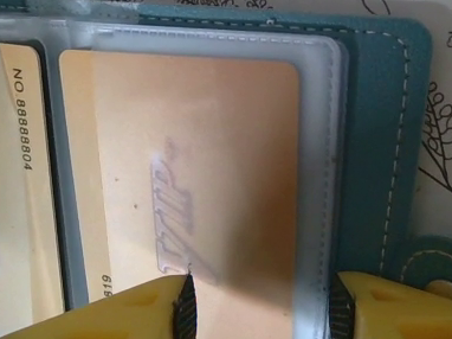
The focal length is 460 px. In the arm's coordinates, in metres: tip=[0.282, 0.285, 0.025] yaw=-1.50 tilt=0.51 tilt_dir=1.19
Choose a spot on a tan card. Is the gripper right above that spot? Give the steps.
Tan card: at (185, 141)
Where the gripper would land: (268, 288)
Error right in the picture ≈ -0.018 m
Error up in the picture ≈ 0.030 m
Picture right, in the arm's axes = (cos(yaw), sin(yaw)) = (cos(-1.50), sin(-1.50)) = (0.071, -0.997)
Picture up, in the arm's axes = (-sin(yaw), cos(yaw)) = (0.997, 0.071)
Move = error right × picture right + error up × picture up = -0.018 × (0.071, -0.997) + 0.030 × (0.997, 0.071) = (0.029, 0.020) m
Goal = tip + move = (0.282, 0.285) + (0.029, 0.020) = (0.311, 0.305) m
Length of the move = √(0.029² + 0.020²) = 0.035 m
Lined up (within 0.02 m)? 0.035 ≥ 0.02, so no
